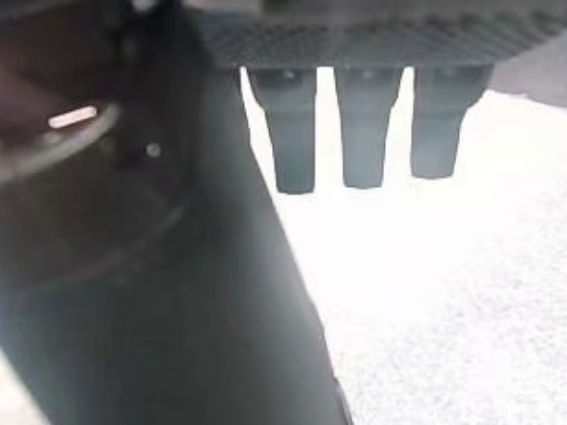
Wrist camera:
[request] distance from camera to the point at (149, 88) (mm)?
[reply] 56
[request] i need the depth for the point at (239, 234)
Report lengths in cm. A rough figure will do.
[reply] 6
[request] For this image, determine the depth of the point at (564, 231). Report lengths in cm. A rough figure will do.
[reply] 61
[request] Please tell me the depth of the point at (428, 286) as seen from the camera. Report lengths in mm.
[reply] 653
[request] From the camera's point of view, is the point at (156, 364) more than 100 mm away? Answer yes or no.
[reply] no
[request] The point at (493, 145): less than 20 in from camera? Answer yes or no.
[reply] no
